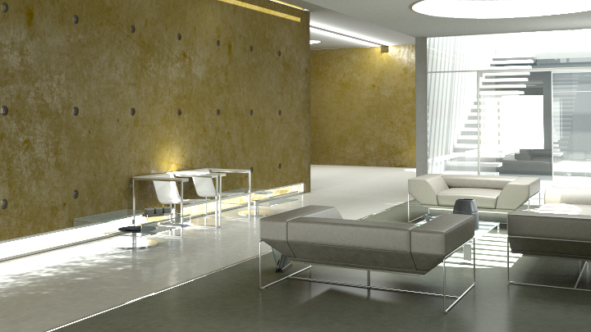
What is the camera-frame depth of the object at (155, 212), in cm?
799.5
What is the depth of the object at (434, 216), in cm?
789.3
